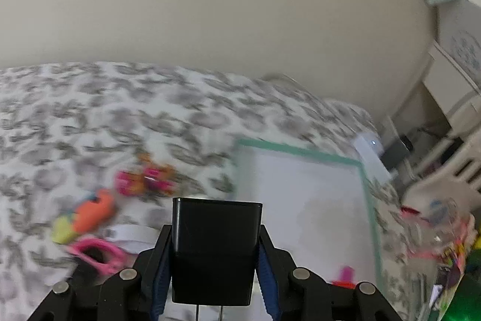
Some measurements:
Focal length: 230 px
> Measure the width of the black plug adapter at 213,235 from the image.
around 3.9 cm
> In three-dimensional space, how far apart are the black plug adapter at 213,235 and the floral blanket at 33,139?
around 42.8 cm
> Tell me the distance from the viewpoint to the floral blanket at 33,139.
around 34.0 cm
